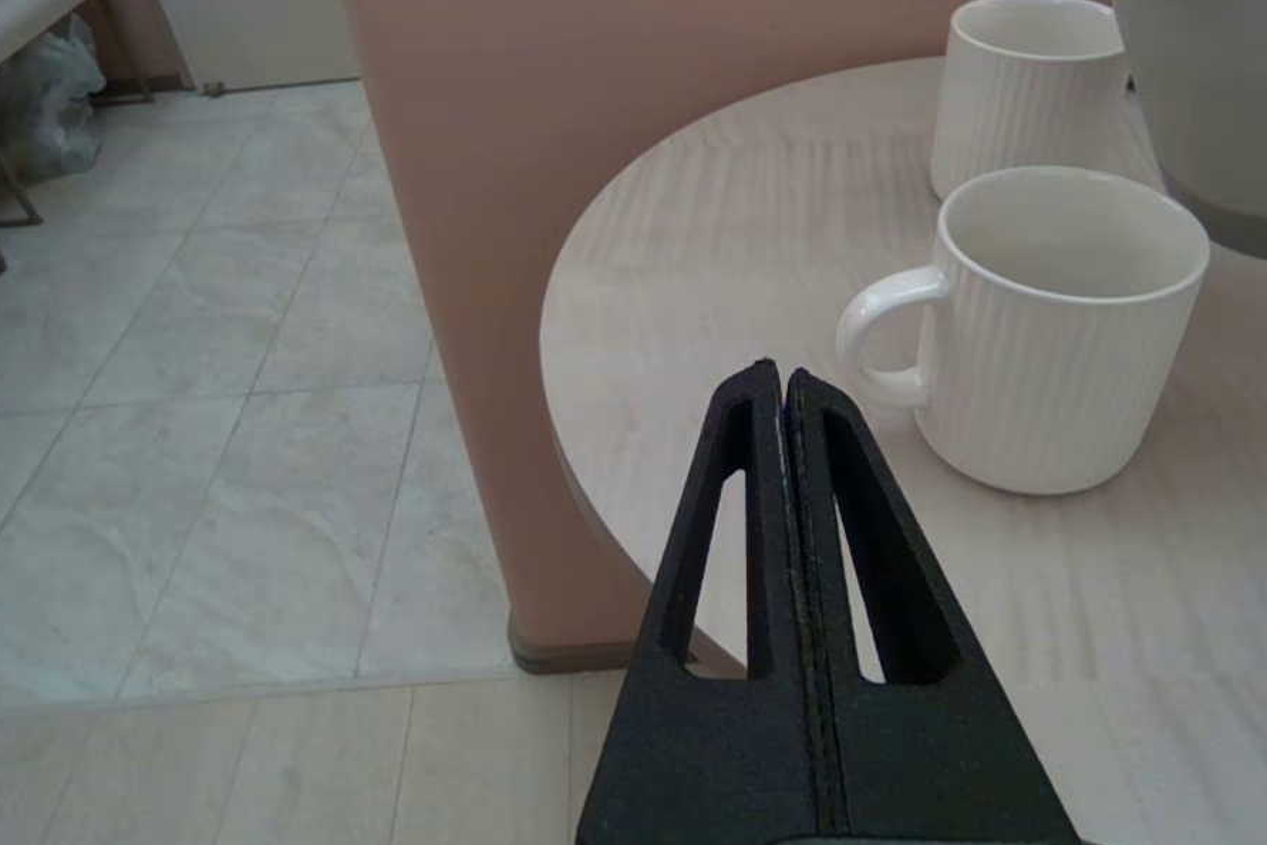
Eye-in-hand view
Q: Give your best guess for how wide the cup seen at (1017, 407) is. Roughly is fine. Tell me briefly.
A: To grasp the cup seen at (1017, 407), the gripper must open about 95 millimeters.
